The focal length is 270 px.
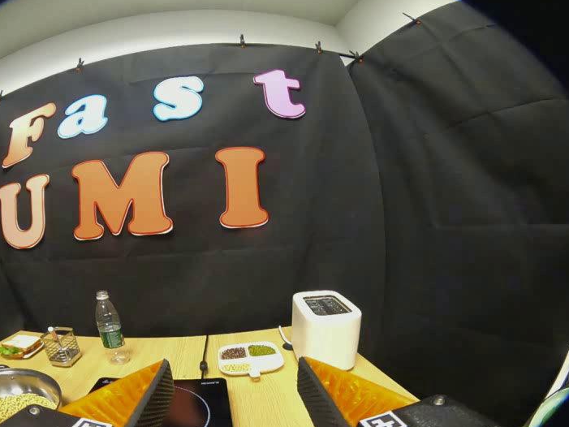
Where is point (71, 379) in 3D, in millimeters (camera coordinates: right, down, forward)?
(-483, 433, 328)

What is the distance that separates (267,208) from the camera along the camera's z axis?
870mm

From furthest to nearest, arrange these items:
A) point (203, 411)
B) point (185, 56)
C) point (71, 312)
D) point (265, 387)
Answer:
point (185, 56), point (71, 312), point (265, 387), point (203, 411)

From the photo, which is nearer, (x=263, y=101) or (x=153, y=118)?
(x=153, y=118)

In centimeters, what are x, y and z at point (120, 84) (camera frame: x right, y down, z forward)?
(-64.1, -67.5, 82.5)

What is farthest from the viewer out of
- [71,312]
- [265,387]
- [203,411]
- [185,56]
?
[185,56]

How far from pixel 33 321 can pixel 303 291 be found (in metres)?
1.078

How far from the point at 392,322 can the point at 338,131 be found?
0.838 m

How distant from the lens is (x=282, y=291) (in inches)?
33.28

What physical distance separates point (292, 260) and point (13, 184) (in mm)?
1164

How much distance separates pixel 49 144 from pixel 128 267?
69.0cm

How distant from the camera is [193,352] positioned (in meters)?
0.568

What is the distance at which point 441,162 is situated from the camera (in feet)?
2.475

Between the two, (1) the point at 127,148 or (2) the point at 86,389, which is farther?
(1) the point at 127,148

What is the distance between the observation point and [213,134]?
867 millimetres

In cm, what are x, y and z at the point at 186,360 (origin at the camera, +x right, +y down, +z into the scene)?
(-23.3, 41.7, 52.3)

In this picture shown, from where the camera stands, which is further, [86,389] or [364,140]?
[364,140]

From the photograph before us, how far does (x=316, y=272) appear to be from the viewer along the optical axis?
0.882m

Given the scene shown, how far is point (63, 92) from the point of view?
742 mm

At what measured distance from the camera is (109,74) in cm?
82.0

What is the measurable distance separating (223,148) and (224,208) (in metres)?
0.240

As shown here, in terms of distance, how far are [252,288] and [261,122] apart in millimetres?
677

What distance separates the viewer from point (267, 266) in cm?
84.4
